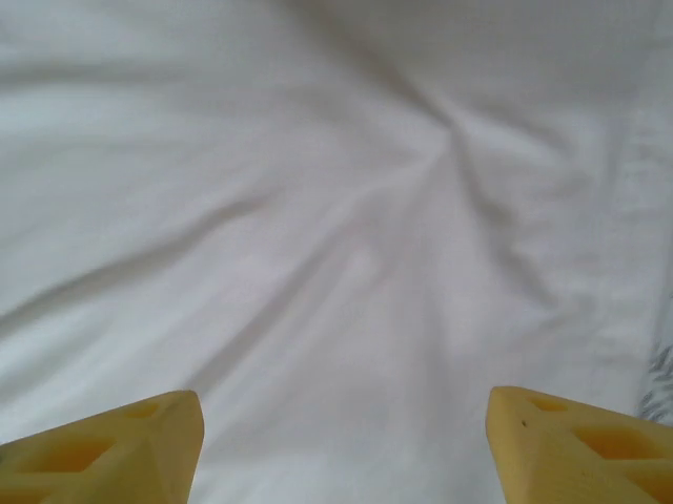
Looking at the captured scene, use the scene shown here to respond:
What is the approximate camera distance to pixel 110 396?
196mm

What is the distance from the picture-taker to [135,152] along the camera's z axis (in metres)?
0.17

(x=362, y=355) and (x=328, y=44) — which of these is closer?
(x=328, y=44)

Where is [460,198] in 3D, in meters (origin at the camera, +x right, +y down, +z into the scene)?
(0.051, -0.022, 0.173)

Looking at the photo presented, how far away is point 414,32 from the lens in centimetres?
16.2

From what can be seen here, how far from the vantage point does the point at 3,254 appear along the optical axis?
18.5 cm

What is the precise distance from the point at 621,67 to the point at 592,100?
1.6 centimetres

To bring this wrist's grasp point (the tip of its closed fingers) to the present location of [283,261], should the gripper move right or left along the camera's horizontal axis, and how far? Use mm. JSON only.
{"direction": "left", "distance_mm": 26}

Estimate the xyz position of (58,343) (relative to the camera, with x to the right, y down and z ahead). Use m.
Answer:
(-0.133, 0.044, 0.192)

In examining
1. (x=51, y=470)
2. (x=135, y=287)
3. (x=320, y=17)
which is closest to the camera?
(x=51, y=470)

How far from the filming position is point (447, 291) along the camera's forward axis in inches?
7.10

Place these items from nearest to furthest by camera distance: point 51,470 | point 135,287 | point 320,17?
point 51,470, point 320,17, point 135,287

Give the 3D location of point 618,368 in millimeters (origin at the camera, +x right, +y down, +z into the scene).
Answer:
(126, 53, 184)

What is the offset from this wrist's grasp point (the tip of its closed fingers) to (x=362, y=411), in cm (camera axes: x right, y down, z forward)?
(0.9, 3.9, 9.9)

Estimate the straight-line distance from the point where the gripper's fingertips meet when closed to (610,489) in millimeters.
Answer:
52

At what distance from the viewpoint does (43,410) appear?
19.8 centimetres

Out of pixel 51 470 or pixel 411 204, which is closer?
pixel 51 470

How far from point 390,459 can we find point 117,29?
22.5 cm

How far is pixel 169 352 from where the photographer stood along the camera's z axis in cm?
19.1

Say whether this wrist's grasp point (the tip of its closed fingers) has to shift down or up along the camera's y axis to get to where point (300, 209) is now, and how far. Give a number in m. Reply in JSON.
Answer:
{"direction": "up", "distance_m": 0.054}

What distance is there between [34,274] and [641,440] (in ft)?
0.74

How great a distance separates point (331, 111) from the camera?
0.17 metres

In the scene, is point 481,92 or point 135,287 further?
point 135,287

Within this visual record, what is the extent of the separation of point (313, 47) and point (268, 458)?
0.615 ft

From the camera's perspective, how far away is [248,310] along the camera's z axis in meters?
0.18

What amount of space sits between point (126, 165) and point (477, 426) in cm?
19.8

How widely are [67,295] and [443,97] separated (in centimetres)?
18.8
